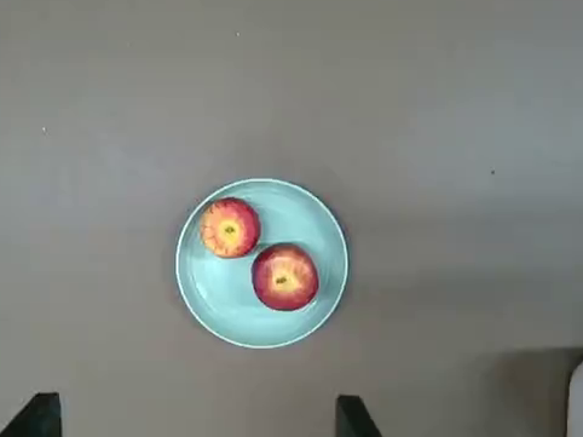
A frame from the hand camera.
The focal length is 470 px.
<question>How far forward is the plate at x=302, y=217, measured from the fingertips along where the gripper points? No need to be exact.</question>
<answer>406 millimeters forward.</answer>
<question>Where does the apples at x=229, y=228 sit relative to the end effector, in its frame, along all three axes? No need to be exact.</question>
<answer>6 millimeters right, 29 millimeters up and 360 millimeters forward, gripper frame.</answer>
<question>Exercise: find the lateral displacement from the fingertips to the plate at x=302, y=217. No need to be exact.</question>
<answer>My estimate is 92 millimeters right.</answer>
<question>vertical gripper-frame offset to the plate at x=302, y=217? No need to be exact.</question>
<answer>Looks like 38 millimeters up.</answer>
